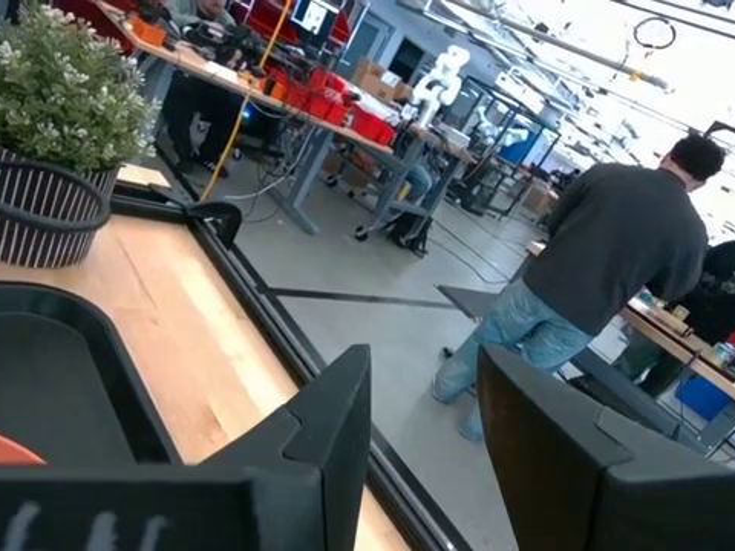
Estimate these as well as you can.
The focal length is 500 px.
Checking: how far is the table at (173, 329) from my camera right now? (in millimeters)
I'd estimate 514 millimeters.
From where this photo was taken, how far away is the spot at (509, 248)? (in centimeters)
Its depth is about 476.0 centimeters.
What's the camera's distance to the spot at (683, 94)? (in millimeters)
Its depth is about 3637 millimeters.
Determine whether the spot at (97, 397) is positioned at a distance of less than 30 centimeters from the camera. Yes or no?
No
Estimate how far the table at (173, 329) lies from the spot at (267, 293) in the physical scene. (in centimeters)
The distance is about 190.2 centimeters.
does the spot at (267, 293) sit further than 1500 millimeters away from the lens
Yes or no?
Yes
